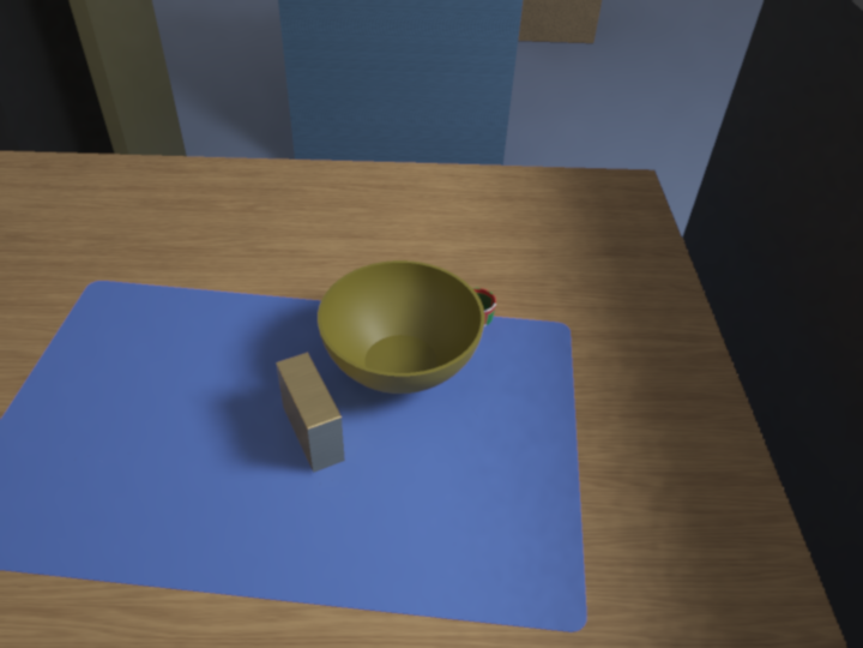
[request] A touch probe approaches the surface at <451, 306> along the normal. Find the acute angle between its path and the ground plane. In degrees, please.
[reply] 29
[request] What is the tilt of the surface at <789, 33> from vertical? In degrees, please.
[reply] 0
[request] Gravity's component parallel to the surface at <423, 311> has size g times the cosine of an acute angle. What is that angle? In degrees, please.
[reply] 40
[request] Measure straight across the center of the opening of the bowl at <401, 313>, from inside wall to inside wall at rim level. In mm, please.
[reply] 153
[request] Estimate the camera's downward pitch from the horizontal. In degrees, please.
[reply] 44
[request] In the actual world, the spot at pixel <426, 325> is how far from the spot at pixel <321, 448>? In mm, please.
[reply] 193
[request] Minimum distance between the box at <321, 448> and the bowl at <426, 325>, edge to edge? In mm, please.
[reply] 17
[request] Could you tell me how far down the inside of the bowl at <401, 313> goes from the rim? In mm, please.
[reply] 66
